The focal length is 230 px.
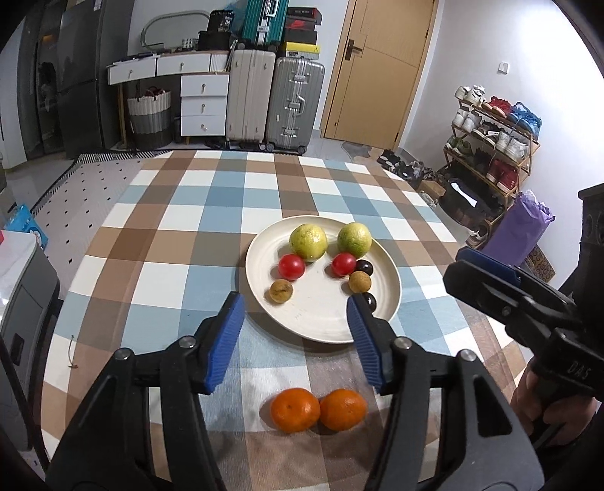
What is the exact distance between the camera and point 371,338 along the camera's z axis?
3.23 inches

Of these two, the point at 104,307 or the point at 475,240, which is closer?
the point at 104,307

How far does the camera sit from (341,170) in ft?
1.87

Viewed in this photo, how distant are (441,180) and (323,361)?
1.81 meters

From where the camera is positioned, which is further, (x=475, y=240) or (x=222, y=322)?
(x=475, y=240)

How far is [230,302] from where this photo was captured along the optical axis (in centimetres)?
10.9

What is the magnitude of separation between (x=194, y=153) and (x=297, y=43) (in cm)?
141.7

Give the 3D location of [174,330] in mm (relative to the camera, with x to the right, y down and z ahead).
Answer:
(-126, 98, 205)

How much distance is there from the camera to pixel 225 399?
0.544 feet

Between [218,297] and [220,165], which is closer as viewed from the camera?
[218,297]

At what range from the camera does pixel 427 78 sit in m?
1.74

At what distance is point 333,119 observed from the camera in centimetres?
207.3

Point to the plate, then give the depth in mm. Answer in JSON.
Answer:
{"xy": [393, 298], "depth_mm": 268}

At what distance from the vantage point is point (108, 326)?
18.0 cm

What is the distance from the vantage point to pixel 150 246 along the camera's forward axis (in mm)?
278

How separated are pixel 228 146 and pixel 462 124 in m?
1.73

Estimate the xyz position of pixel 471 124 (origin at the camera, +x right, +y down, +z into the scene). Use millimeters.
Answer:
(1183, -751, 1089)

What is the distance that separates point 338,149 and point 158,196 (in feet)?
6.28
